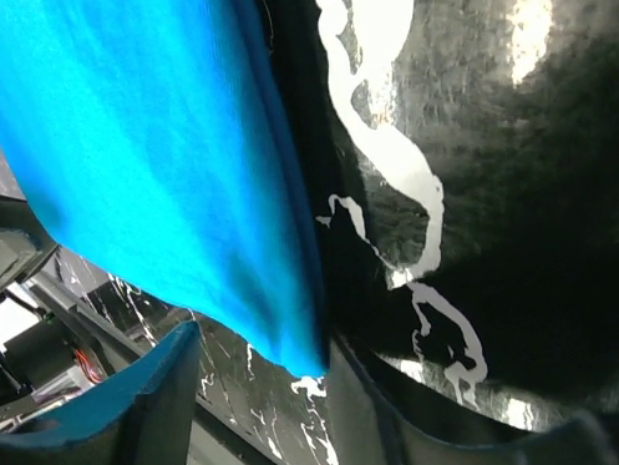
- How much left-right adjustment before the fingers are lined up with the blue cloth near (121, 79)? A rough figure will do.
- Left 0.04 metres
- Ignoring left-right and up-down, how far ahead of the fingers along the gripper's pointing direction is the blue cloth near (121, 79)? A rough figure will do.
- 0.05 metres
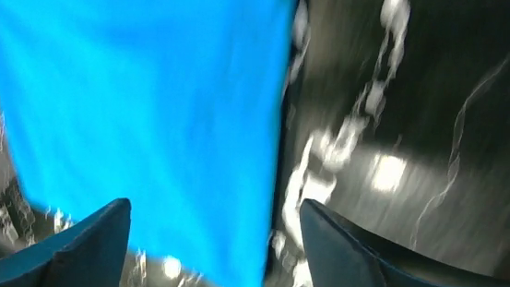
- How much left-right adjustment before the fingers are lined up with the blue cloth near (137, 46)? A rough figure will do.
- Left 0.04 metres
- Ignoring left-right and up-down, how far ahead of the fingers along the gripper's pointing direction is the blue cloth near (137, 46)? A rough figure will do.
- 0.08 metres
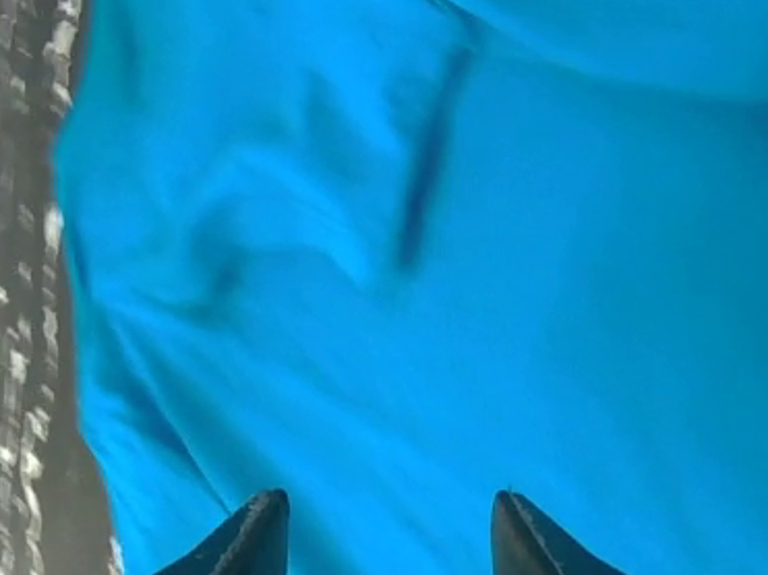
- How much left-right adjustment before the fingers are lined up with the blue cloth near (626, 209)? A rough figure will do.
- Right 0.06 metres
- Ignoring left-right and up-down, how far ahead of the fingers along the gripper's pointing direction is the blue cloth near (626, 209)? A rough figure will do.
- 0.08 metres
